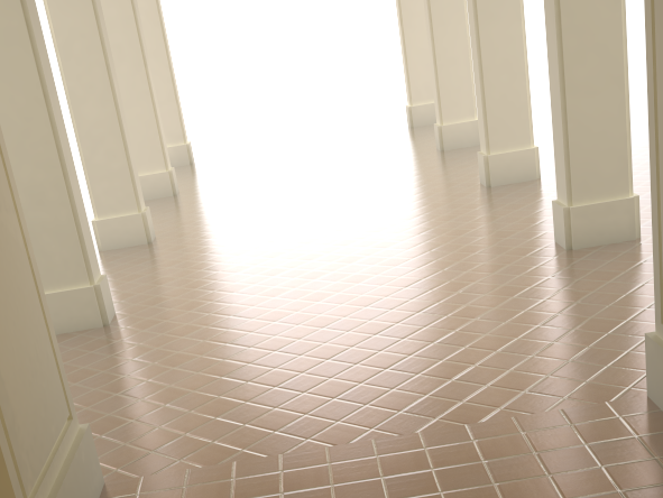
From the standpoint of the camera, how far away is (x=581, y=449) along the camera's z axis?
5.61 metres

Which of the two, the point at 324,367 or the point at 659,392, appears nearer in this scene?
the point at 659,392

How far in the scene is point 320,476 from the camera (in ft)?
18.9

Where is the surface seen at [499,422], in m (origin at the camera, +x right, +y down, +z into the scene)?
(1.06, 1.09, 6.14)

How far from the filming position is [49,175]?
9412 millimetres

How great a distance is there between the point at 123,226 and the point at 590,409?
8.61 m

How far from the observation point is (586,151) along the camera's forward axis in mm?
9674

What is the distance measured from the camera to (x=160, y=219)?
1515cm

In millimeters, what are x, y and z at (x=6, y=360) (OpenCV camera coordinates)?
(-1622, 553, 4834)

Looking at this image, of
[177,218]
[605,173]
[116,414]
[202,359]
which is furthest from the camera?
[177,218]

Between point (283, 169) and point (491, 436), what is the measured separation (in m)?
12.6

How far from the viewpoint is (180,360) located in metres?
8.32

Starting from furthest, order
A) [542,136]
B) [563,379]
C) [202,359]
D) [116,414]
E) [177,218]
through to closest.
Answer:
1. [542,136]
2. [177,218]
3. [202,359]
4. [116,414]
5. [563,379]

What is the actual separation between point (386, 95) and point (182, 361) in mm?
21426

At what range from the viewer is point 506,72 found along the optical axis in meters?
13.3

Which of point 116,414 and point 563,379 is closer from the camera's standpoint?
point 563,379

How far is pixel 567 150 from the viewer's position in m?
9.69

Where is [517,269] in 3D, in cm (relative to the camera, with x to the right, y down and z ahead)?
(177, 21, 946)

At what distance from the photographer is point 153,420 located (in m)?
7.06

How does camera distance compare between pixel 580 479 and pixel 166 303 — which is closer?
pixel 580 479

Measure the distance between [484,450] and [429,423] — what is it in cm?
58

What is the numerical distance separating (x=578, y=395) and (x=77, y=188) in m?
5.52

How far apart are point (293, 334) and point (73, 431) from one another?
301 cm
